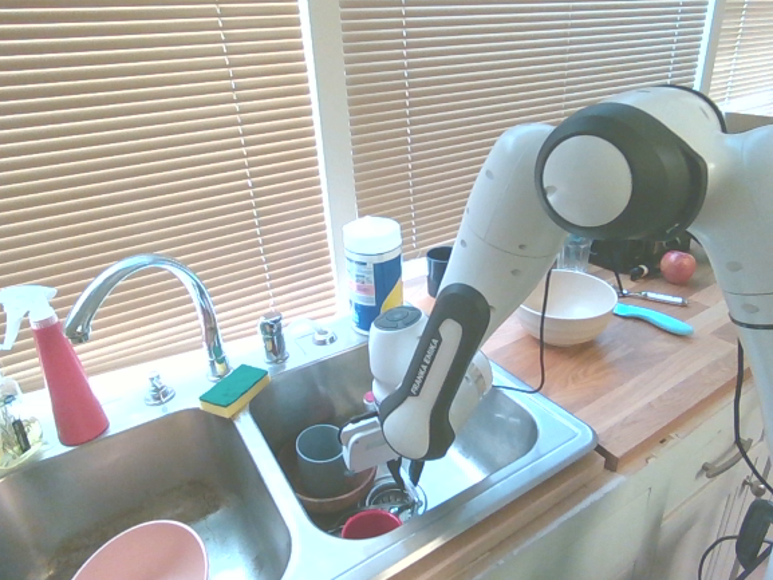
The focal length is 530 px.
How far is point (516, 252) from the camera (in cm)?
53.9
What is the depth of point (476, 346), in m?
0.566
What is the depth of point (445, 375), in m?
0.589
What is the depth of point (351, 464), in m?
0.798
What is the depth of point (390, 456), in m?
0.822
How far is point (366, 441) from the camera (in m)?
0.791
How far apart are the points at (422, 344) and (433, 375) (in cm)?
3.7
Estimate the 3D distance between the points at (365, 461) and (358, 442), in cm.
4.3
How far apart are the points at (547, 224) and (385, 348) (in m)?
0.302
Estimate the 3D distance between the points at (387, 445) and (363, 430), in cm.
5.1
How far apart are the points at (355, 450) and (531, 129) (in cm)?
53.1
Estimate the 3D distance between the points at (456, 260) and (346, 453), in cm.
38.6
